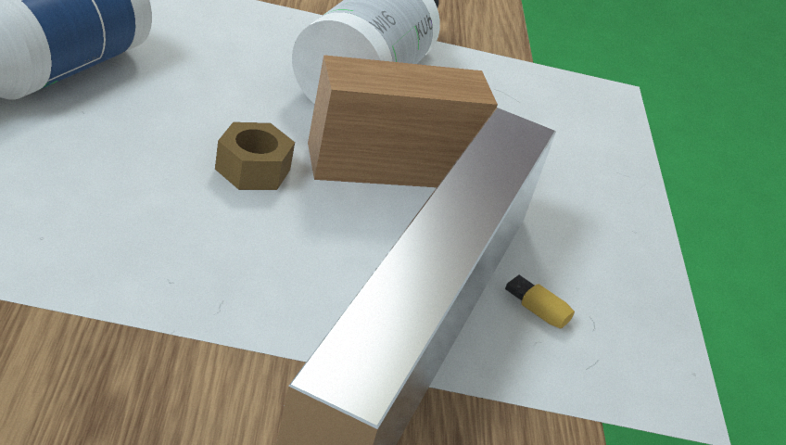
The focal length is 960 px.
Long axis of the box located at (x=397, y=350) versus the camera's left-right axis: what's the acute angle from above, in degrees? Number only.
67

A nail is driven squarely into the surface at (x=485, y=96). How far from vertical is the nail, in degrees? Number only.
0

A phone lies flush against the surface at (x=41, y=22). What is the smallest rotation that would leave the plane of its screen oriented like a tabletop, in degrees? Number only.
45

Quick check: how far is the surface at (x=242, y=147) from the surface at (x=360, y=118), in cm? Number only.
7.3

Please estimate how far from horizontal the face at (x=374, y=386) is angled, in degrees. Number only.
0

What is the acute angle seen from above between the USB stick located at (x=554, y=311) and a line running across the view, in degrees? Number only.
41

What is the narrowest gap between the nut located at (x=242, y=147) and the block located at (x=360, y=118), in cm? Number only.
1.4

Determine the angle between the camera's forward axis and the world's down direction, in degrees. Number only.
53

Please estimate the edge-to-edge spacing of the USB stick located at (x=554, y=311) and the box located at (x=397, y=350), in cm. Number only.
1.0

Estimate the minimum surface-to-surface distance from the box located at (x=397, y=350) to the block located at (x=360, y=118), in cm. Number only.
0.8

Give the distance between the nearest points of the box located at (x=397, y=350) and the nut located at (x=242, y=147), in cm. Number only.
9.5

